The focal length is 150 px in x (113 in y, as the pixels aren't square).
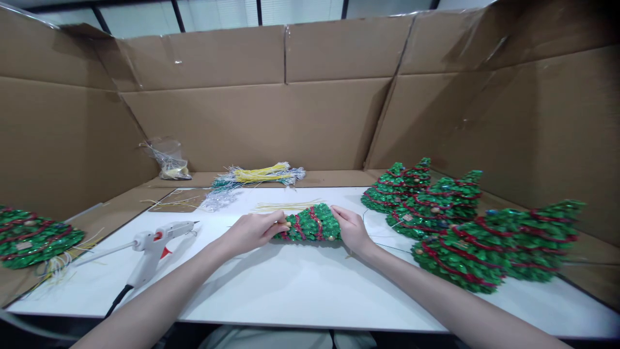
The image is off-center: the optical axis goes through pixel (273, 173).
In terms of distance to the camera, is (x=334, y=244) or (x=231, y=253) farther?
(x=334, y=244)

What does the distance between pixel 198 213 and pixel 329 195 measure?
40.9 cm

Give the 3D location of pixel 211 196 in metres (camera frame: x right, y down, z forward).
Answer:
(-0.208, 0.103, 0.512)

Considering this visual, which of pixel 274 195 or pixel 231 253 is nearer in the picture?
pixel 231 253

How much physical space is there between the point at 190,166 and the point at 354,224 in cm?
72.3

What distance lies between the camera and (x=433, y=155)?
0.61 meters

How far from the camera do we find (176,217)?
1.385ft

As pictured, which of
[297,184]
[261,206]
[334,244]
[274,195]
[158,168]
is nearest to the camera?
[334,244]

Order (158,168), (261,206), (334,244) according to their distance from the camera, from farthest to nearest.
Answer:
(158,168) → (261,206) → (334,244)

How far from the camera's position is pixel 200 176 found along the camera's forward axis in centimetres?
69.6

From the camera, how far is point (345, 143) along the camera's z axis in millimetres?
625

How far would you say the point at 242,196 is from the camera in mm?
507

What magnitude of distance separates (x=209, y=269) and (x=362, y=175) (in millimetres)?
646

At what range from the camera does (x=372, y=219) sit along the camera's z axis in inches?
14.94

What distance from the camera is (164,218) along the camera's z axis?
1.377ft

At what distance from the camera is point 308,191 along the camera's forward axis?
531mm

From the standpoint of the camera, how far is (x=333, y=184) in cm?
57.0

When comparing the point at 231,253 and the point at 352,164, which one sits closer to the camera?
the point at 231,253

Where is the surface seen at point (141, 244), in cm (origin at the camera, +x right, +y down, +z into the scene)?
(-20.8, 14.8, 23.9)

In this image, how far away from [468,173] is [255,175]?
21.02 inches

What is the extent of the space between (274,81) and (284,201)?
0.53 metres

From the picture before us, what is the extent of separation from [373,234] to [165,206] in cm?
56.8

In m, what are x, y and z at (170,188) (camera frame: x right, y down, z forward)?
(-0.397, 0.076, 0.585)
